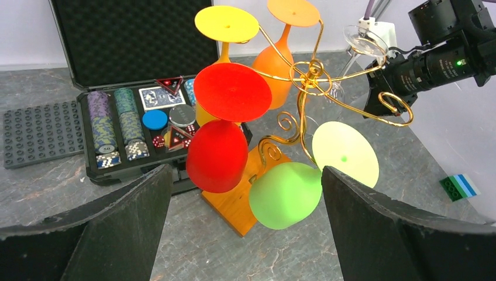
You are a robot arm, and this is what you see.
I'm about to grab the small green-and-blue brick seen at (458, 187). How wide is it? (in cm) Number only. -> 7.9
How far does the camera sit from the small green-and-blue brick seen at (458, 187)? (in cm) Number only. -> 68.0
